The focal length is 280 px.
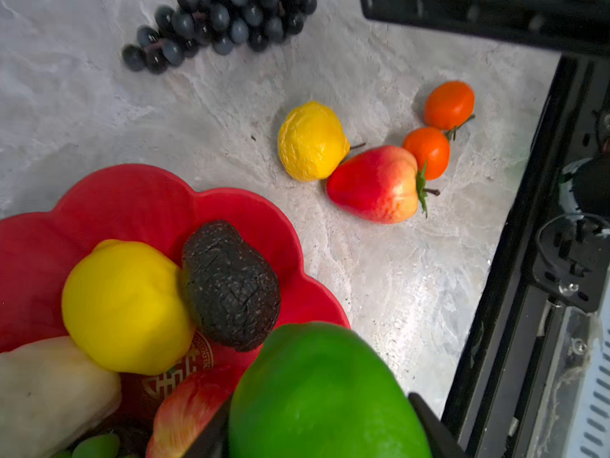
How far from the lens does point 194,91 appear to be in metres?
0.268

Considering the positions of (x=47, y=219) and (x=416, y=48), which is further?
(x=416, y=48)

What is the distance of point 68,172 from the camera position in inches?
9.60

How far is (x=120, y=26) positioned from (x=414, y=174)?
0.961ft

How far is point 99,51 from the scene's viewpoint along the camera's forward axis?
0.271m

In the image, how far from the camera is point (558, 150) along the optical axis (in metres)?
0.279

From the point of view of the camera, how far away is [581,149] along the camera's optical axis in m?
0.274

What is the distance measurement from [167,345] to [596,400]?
34.5 centimetres

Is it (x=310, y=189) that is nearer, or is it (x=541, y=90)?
(x=310, y=189)

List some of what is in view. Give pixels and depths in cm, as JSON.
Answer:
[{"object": "yellow lemon", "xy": [124, 306], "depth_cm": 16.6}, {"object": "green lime", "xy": [329, 411], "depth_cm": 6.1}, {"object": "apple", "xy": [181, 420], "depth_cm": 14.5}, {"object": "dark avocado", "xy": [229, 284], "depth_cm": 17.1}]

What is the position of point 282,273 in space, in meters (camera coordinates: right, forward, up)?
(-0.016, 0.201, -0.030)

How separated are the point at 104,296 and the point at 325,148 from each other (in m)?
0.164

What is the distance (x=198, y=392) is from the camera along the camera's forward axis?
0.516 ft

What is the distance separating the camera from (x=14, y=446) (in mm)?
143

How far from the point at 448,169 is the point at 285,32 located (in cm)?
19.4

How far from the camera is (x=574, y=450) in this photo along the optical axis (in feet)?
0.691

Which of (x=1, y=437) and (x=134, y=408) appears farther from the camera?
(x=134, y=408)

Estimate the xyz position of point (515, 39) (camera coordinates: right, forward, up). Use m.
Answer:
(0.053, 0.070, 0.044)
